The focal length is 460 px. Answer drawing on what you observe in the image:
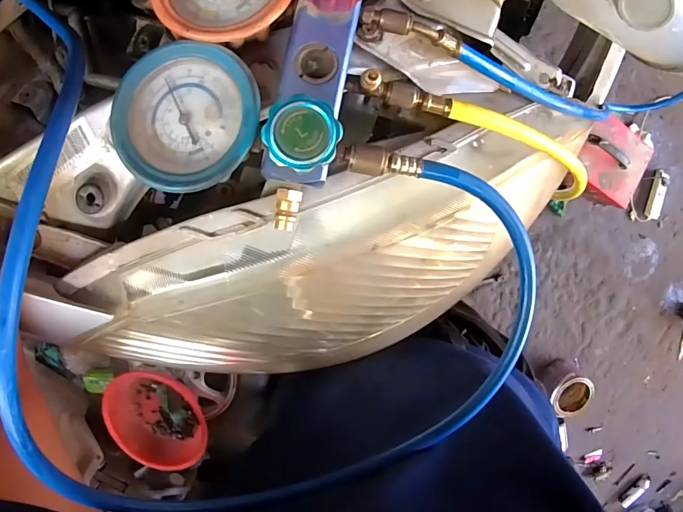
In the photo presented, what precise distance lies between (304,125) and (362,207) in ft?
0.305

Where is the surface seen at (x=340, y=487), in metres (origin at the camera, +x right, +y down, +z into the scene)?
(-0.002, 0.142, 0.258)

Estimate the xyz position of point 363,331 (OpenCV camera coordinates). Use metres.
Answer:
(0.017, 0.060, 0.360)

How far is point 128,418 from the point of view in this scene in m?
1.364

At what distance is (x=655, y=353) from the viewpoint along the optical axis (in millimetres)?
1580

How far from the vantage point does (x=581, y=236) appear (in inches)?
57.33

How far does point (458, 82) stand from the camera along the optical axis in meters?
0.297

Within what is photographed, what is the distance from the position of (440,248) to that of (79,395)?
1.786 meters

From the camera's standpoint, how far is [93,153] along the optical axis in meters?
0.259

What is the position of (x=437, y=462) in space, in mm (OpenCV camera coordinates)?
(63, 139, 283)

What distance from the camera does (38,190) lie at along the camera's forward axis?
159mm

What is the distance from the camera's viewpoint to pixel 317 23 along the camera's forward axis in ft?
0.742

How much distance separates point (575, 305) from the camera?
4.993 ft

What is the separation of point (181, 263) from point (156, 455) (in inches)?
56.96

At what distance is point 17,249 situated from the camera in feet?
0.486

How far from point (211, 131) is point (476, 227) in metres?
0.186
